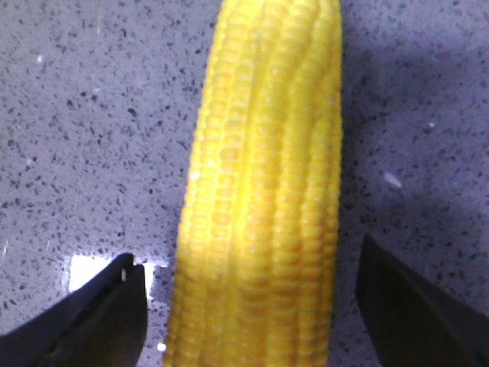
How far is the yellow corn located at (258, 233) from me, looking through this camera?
~10.3cm

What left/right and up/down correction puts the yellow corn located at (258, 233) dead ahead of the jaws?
Right 0.2cm and up 2.0cm

